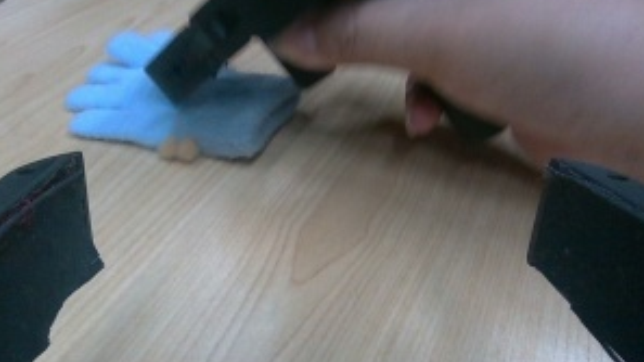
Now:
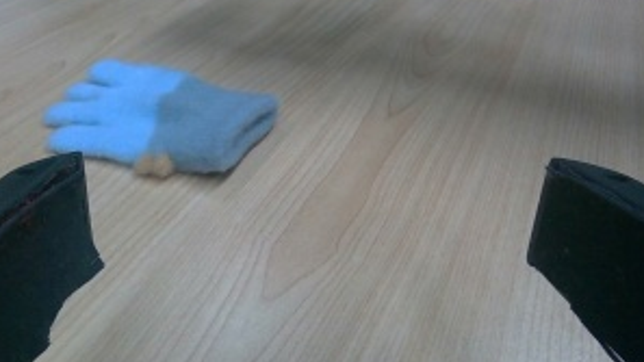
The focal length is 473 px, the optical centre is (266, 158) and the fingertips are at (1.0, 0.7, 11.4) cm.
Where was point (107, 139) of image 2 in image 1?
[130, 123]
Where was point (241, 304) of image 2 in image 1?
[271, 287]
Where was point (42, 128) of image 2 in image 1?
[64, 113]
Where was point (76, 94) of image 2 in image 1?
[97, 78]
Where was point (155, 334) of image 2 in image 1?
[183, 317]
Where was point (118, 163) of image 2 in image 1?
[142, 146]
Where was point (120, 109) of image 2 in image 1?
[141, 93]
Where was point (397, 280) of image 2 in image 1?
[430, 264]
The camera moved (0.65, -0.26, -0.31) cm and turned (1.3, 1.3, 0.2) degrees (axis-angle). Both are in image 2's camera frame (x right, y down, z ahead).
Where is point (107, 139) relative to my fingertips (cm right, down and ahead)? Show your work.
Match in image 1: (130, 123)
Lens distortion: small
Without the rotation = (130, 123) rotated by (-1.3, -1.3, -0.2) degrees = (118, 134)
Shift in x = 118 − 107 = 11 px
Pixels from centre = 118 − 266 = -148 px
Depth = (focal length × move right − pixels from centre × move ahead) ÷ shift = (473 × 0.65 − (-148) × (-0.31)) ÷ 11 = (307.45 − 45.88) ÷ 11 = 261.57 ÷ 11 = 23.8 cm
Right of the camera = (x − centre x) × depth ÷ focal length = (107 − 266) × 23.8 ÷ 473 = -8.0 cm
Down from the camera = (y − centre y) × depth ÷ focal length = (139 − 158) × 23.8 ÷ 473 = -1.0 cm
From the fingertips = (right, down, depth) − fingertips = (-8.0, -1.0, 23.8) − (1.0, 0.7, 11.4) = (-9.0, -1.7, 12.4) cm
Would the fingertips close on that exact spot? no
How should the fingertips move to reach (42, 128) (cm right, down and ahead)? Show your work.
Match in image 1: (64, 113)
Lens distortion: small
Without the rotation = (64, 113) rotated by (-1.3, -1.3, -0.2) degrees = (51, 124)
Shift in x = 51 − 42 = 9 px, too small to triangulate
Depth by eye ≈ 25.9 cm
Right of the camera = (x − centre x) × depth ÷ focal length = (42 − 266) × 25.9 ÷ 473 = -12.3 cm
Down from the camera = (y − centre y) × depth ÷ focal length = (128 − 158) × 25.9 ÷ 473 = -1.6 cm
From the fingertips = (right, down, depth) − fingertips = (-12.3, -1.6, 25.9) − (1.0, 0.7, 11.4) = (-13.3, -2.3, 14.5) cm
Would the fingertips close on that exact spot? no
